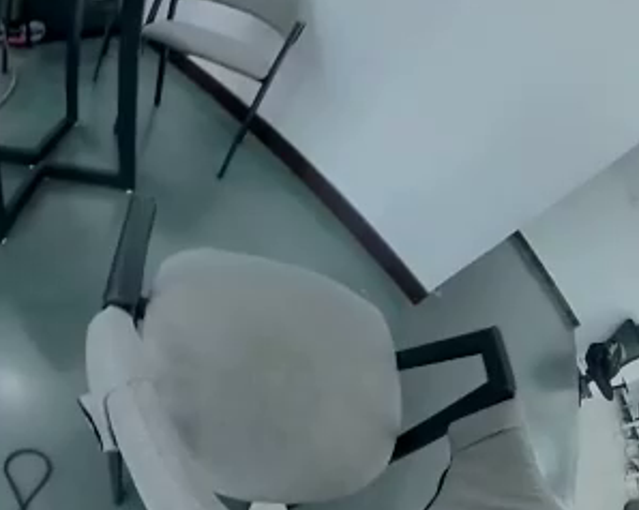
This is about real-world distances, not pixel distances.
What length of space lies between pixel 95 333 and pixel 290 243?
1.12 metres

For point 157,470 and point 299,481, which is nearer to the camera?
point 157,470

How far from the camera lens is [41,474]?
408mm

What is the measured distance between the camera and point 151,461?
0.12 meters

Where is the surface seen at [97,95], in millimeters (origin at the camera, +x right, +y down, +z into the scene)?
(-925, -768, 1267)

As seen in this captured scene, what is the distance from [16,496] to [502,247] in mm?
3580

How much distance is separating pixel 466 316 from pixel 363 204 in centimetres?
88.1

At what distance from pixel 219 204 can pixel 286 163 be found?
525 mm

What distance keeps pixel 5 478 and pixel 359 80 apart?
1.68m

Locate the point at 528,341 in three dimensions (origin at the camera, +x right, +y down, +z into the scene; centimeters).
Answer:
(159.4, 55.7, 220.9)

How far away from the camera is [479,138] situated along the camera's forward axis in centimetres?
118.6

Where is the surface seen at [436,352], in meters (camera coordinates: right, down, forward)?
(0.197, 0.152, 0.510)

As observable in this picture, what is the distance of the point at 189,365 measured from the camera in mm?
348

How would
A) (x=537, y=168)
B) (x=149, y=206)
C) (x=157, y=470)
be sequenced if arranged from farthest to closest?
(x=537, y=168)
(x=149, y=206)
(x=157, y=470)

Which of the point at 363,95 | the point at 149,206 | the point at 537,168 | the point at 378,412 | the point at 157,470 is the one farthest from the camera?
the point at 363,95

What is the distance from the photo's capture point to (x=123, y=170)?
3.125ft

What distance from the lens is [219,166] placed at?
135.4 centimetres

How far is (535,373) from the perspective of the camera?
79.17 inches

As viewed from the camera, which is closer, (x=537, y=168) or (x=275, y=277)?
(x=275, y=277)

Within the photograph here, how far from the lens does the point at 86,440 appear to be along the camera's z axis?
1.655 ft

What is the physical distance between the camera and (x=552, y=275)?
3.37m

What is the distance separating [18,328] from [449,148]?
147.6 centimetres

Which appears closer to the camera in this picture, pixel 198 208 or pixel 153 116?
pixel 198 208
